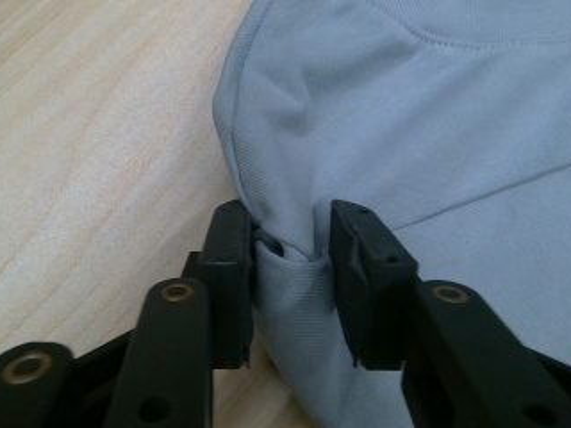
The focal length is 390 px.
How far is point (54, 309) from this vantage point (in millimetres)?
105

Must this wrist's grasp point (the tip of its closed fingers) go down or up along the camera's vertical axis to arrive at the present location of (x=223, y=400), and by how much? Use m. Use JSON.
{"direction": "down", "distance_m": 0.044}

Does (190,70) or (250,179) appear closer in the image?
(250,179)

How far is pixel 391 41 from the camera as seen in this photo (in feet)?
0.364

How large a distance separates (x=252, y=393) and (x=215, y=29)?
0.112 meters

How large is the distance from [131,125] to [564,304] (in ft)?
0.423

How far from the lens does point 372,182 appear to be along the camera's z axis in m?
0.103

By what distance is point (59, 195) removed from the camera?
11.0 centimetres

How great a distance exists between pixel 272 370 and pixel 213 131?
7.3 cm

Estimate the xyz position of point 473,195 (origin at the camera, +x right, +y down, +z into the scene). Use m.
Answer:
(0.049, -0.005, 0.105)

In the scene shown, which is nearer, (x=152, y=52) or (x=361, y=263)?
(x=361, y=263)

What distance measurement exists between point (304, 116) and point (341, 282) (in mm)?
45

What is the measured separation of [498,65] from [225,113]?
0.080 meters

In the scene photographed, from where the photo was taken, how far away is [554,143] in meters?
0.109

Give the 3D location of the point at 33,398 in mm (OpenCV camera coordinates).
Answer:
(-34, 25, 50)

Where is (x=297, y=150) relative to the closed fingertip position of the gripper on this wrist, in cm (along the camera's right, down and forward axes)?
(0.1, -2.4, -1.3)

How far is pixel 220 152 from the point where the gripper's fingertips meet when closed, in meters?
0.034

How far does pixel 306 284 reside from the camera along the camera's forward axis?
86 millimetres

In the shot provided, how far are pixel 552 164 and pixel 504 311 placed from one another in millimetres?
42

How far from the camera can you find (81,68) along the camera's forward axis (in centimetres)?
11.7

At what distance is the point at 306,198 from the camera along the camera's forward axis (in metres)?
0.098

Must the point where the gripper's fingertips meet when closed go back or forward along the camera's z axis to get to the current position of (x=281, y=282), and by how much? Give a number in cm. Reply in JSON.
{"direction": "back", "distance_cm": 2.9}

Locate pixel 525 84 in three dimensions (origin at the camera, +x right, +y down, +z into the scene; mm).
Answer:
(67, -36, 113)

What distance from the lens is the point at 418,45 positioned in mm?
114
